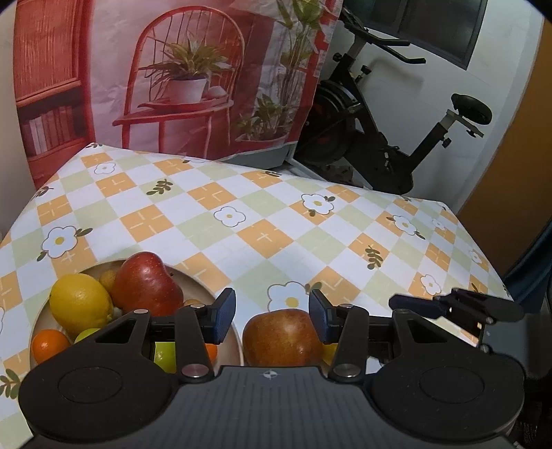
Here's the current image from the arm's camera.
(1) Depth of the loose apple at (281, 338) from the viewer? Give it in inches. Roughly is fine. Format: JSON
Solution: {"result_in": 7}
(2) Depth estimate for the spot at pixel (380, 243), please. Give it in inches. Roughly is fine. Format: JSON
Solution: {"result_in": 15}
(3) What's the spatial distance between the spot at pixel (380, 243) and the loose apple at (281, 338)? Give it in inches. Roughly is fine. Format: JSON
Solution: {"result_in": 10}
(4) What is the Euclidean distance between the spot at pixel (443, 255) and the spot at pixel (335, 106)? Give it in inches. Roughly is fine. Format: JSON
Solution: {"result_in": 41}
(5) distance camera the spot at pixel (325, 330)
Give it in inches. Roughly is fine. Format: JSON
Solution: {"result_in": 4}
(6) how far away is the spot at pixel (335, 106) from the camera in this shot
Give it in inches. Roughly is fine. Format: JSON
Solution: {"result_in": 47}
